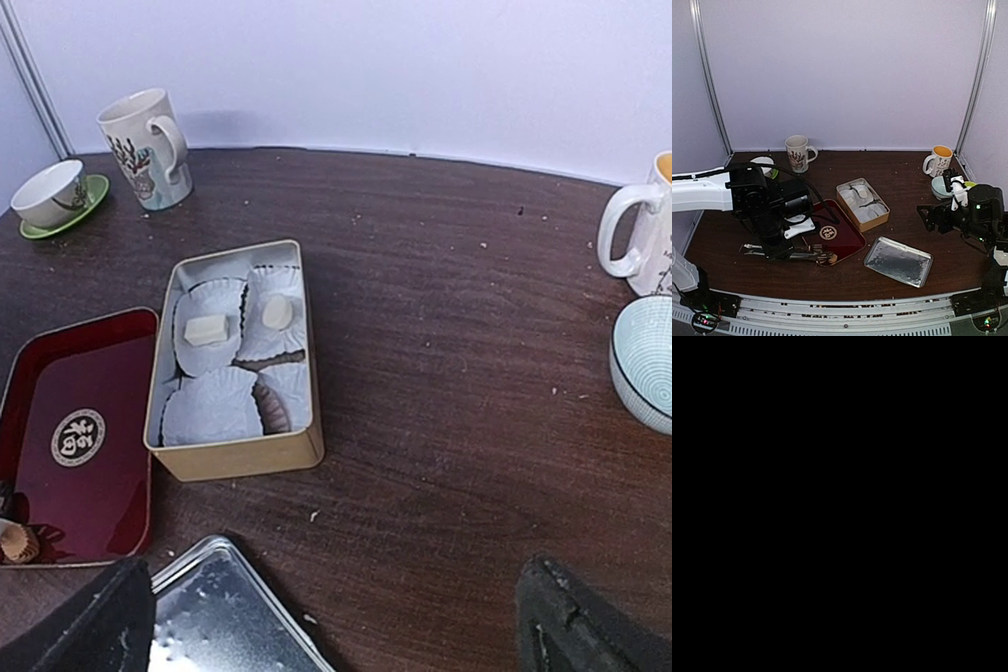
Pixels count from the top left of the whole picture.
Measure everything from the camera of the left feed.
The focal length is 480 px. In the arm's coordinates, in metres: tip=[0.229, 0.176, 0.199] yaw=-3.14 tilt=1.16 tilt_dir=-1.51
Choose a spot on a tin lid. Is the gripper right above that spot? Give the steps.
Tin lid: pixel (221, 604)
Where the gripper would land: (381, 650)
Gap right in the image ≈ -0.098 m
Gap up in the image ≈ 0.030 m
Image right, in the arm's axes = (cos(yaw), sin(yaw)) = (cos(-3.14), sin(-3.14)) = (-1.000, -0.002)
Image up, in the arm's axes = (-sin(yaw), cos(yaw)) = (0.002, -1.000)
Move = gap right * image right + gap up * image up = -0.098 * (-1.000, -0.002) + 0.030 * (0.002, -1.000) = (0.098, -0.030) m
New position = tip + move = (0.229, 0.176) + (0.098, -0.030) = (0.327, 0.146) m
Distance to move = sqrt(0.098^2 + (-0.030)^2) = 0.102 m
Lined up (within 0.02 m)? 0.102 >= 0.02, so no
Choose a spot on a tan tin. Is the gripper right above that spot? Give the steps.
Tan tin: pixel (237, 454)
Where the gripper would land: (381, 650)
Gap right in the image ≈ -0.083 m
Gap up in the image ≈ 0.121 m
Image right, in the arm's axes = (cos(yaw), sin(yaw)) = (cos(-3.14), sin(-3.14)) = (-1.000, -0.002)
Image up, in the arm's axes = (-sin(yaw), cos(yaw)) = (0.002, -1.000)
Move = gap right * image right + gap up * image up = -0.083 * (-1.000, -0.002) + 0.121 * (0.002, -1.000) = (0.083, -0.121) m
New position = tip + move = (0.229, 0.176) + (0.083, -0.121) = (0.312, 0.055) m
Distance to move = sqrt(0.083^2 + (-0.121)^2) = 0.147 m
Lined up (within 0.02 m)? 0.147 >= 0.02, so no
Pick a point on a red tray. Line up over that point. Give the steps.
Red tray: pixel (81, 364)
Where the gripper would land: (381, 650)
Gap right in the image ≈ -0.265 m
Gap up in the image ≈ 0.236 m
Image right, in the arm's axes = (cos(yaw), sin(yaw)) = (cos(-3.14), sin(-3.14)) = (-1.000, -0.002)
Image up, in the arm's axes = (-sin(yaw), cos(yaw)) = (0.002, -1.000)
Move = gap right * image right + gap up * image up = -0.265 * (-1.000, -0.002) + 0.236 * (0.002, -1.000) = (0.265, -0.235) m
New position = tip + move = (0.229, 0.176) + (0.265, -0.235) = (0.494, -0.059) m
Distance to move = sqrt(0.265^2 + (-0.235)^2) = 0.354 m
Lined up before the move (within 0.02 m)? 0.354 >= 0.02, so no
